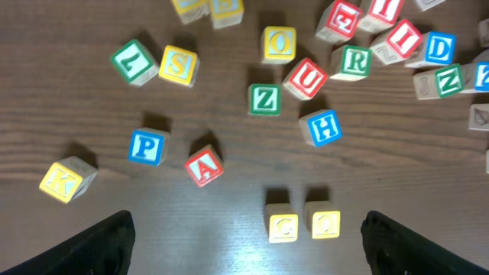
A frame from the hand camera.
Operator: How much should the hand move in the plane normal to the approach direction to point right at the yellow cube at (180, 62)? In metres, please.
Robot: Left: 0.061 metres; up: 0.034 metres.
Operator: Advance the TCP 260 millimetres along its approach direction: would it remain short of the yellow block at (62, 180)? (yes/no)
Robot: No.
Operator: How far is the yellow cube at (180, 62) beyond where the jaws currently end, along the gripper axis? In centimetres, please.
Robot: 16.8 centimetres.
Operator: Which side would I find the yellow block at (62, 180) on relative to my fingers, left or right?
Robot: Left.
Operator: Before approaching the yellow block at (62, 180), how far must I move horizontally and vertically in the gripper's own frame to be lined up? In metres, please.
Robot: Left: 0.174 metres; down: 0.067 metres.
